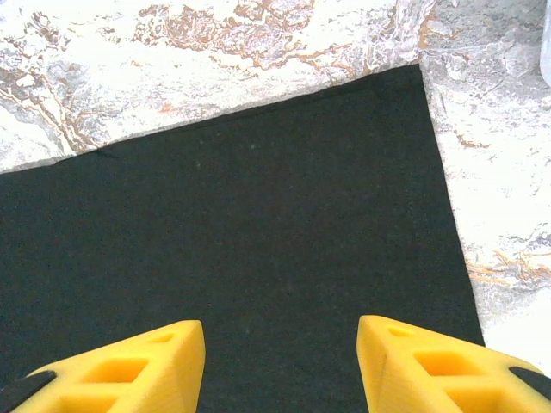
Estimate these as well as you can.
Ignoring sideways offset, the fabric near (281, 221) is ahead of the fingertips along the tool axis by 11.5 centimetres.
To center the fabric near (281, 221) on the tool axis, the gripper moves 0.3 centimetres to the right and 2.5 centimetres down.
